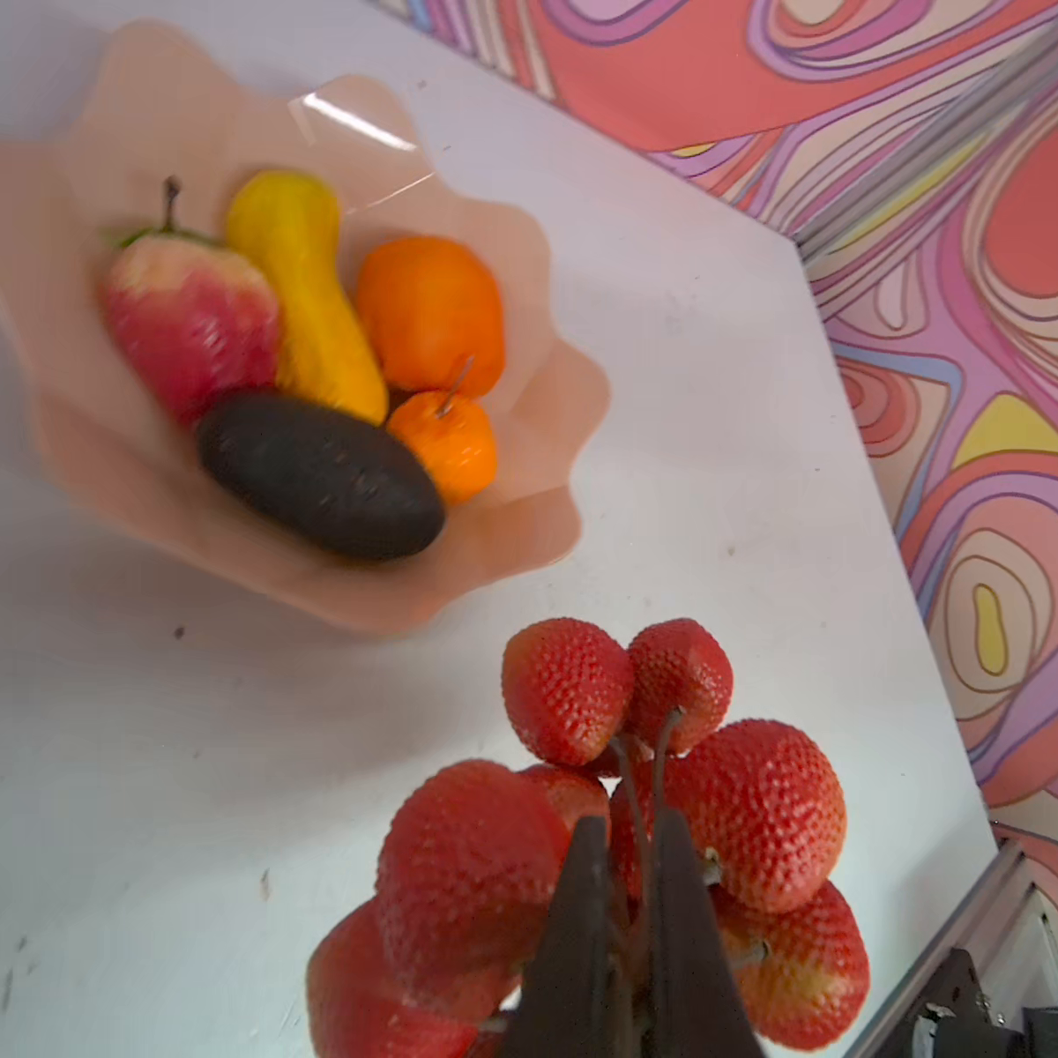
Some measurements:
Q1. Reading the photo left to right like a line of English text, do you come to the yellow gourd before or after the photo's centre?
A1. before

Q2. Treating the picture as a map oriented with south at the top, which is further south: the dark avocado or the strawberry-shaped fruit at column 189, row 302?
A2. the strawberry-shaped fruit

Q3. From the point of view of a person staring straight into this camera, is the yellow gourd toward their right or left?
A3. right

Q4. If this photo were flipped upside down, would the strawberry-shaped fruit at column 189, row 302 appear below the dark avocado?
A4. yes

